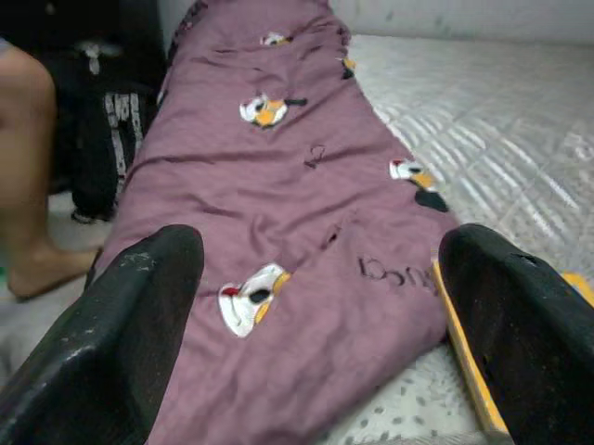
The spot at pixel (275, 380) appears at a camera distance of 26 centimeters.
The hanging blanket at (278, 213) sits 46 centimeters from the camera.
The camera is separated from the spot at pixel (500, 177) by 61 centimeters.
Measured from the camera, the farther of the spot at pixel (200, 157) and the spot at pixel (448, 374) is the spot at pixel (200, 157).
